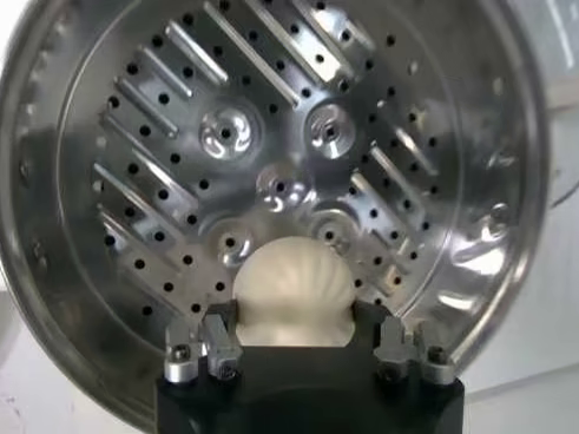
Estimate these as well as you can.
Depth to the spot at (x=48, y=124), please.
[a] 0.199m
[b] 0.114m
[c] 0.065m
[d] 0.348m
a
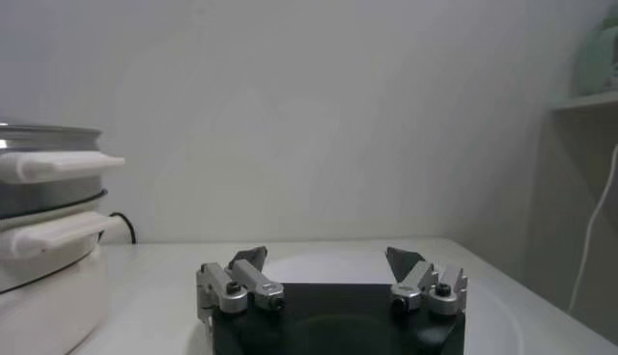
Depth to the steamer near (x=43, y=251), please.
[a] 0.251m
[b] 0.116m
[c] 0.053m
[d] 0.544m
a
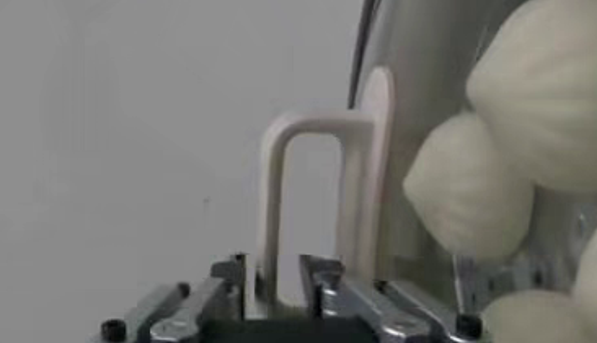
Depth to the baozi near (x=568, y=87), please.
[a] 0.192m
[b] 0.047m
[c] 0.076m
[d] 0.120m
a
